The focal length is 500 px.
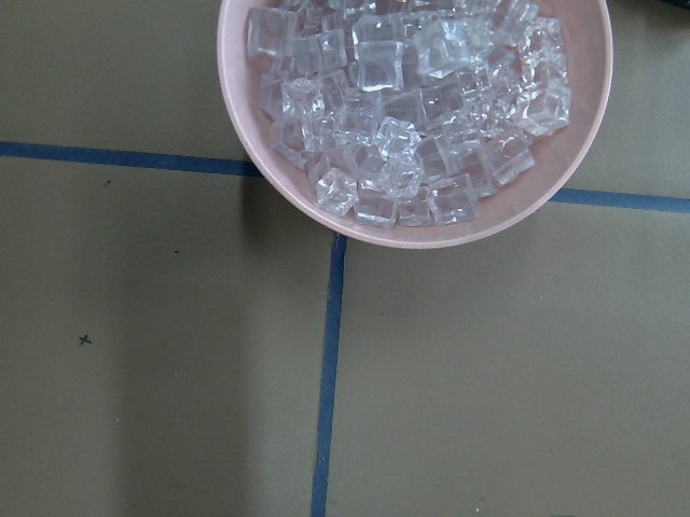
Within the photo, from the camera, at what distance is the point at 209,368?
34.2cm

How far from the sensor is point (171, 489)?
0.341m

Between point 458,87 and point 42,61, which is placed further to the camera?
point 42,61

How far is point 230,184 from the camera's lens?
341 millimetres

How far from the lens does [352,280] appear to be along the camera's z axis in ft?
1.135

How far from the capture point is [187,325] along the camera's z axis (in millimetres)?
341

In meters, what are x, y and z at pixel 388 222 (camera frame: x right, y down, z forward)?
(0.024, -0.020, 0.289)

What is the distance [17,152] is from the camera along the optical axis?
1.096 ft

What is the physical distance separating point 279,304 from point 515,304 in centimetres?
16.6

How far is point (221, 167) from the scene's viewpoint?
13.41 inches

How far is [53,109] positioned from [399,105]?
234mm

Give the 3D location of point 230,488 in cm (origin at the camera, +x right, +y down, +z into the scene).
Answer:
(-8.0, 16.0, 34.3)

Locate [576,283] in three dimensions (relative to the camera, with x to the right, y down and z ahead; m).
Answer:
(0.163, 0.019, 0.354)

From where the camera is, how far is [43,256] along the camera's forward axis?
336mm

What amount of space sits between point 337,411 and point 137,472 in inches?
5.62

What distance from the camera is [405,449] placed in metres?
0.349

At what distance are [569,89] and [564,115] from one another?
1.5 cm

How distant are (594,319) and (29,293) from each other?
0.392 m

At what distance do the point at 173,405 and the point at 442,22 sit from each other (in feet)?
0.969

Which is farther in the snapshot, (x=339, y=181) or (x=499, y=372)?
(x=499, y=372)

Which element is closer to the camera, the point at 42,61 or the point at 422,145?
the point at 422,145
